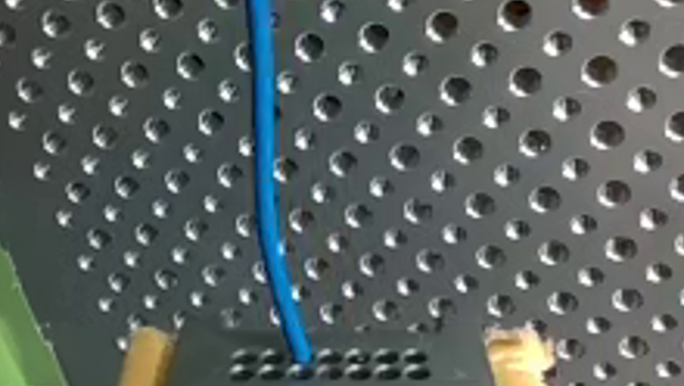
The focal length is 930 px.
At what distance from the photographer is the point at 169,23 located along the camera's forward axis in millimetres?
286

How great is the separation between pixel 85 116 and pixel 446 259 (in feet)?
0.424

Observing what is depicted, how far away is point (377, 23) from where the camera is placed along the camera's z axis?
27.3 centimetres

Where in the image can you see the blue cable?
(265, 141)

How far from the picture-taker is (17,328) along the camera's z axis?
0.378 m

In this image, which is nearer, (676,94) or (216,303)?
(676,94)

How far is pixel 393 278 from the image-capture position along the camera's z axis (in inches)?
12.58

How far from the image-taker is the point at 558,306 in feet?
1.026

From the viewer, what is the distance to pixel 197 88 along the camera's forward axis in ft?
0.972

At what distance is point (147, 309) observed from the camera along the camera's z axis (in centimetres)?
35.4

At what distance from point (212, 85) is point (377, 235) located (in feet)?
0.239

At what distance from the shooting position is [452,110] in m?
0.280

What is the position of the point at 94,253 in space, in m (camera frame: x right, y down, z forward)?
(-0.092, 0.022, 0.345)

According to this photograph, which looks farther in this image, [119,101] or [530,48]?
[119,101]

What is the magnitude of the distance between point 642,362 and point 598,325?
0.064 ft

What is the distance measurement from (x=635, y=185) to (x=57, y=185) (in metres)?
0.195

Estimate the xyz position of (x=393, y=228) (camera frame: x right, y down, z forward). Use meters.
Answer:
(0.017, 0.012, 0.312)
